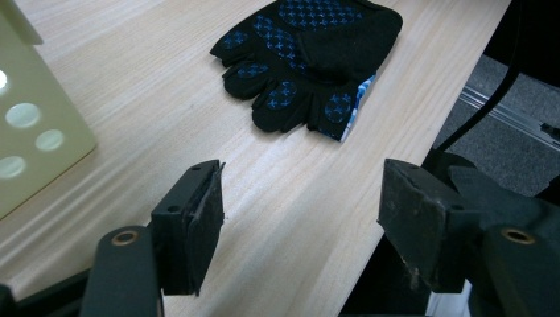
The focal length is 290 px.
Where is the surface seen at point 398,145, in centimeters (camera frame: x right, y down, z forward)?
(6.4, -0.6, 15.2)

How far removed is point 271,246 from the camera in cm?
11.8

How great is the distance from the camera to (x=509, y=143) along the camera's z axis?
3.310 ft

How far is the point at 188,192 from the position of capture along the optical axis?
7.5cm

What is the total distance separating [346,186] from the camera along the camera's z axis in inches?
5.36

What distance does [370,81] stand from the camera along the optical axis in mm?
163

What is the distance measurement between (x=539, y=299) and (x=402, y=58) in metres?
0.173

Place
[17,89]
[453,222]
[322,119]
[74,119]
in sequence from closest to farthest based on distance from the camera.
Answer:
[453,222], [17,89], [74,119], [322,119]

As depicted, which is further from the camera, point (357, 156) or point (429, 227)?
point (357, 156)

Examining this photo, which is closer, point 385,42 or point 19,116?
point 19,116

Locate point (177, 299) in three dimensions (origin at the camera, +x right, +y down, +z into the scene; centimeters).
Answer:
(-3.4, 4.8, 9.7)

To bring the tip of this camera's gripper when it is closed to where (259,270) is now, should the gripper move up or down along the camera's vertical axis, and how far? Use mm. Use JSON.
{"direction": "down", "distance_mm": 38}

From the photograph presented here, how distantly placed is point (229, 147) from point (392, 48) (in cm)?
13.5

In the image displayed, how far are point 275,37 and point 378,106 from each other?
7.3 cm

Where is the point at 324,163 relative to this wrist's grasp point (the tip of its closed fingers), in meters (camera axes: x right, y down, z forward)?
(0.012, -0.004, 0.029)

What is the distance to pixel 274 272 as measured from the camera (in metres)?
0.113

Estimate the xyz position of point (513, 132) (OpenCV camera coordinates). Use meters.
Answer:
(0.861, -0.092, 1.040)

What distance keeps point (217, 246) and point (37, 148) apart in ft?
0.248

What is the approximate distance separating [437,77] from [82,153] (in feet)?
0.672

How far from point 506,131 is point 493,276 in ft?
4.170

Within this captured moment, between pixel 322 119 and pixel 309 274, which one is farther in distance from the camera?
pixel 322 119

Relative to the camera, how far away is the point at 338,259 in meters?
0.118

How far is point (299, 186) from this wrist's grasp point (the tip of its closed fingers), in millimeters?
22

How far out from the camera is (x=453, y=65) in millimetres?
192

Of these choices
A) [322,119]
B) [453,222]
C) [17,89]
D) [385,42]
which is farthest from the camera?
[385,42]

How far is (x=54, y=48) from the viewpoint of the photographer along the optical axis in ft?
0.519

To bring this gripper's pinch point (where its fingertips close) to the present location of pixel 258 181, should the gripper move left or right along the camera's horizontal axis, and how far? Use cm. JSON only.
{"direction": "left", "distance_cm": 2.0}
